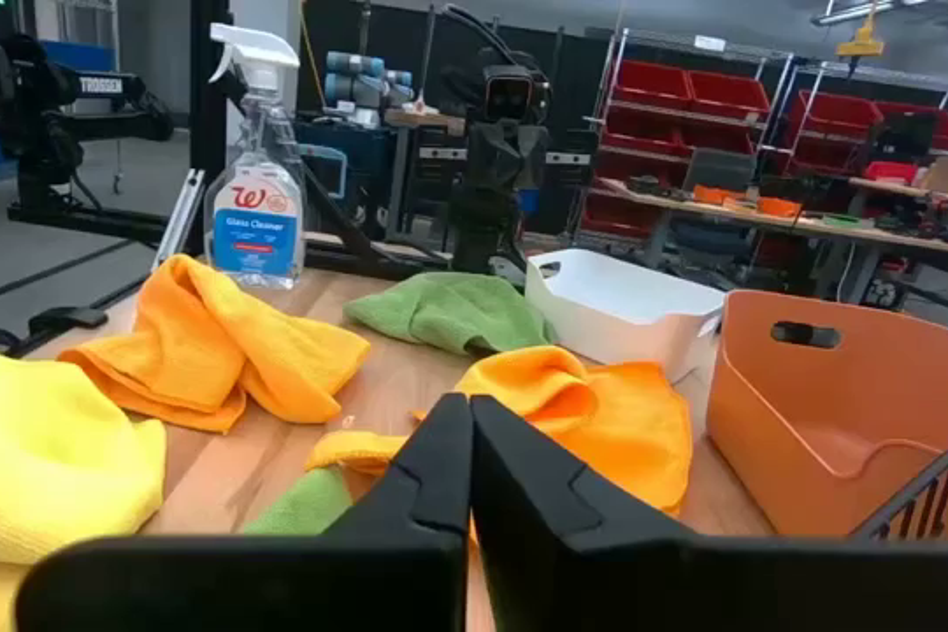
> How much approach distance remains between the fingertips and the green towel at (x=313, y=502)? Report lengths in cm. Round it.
13cm
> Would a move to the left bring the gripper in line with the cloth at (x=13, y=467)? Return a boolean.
true
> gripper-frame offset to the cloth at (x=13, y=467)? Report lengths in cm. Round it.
left 20cm; down 10cm; forward 12cm
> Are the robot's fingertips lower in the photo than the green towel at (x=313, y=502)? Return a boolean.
false
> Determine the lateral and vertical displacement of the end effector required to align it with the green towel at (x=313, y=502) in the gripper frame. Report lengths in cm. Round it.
left 6cm; down 13cm
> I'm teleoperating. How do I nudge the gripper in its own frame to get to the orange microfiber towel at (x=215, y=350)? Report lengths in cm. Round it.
left 15cm; down 11cm; forward 28cm
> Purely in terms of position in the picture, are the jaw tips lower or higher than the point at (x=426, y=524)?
higher
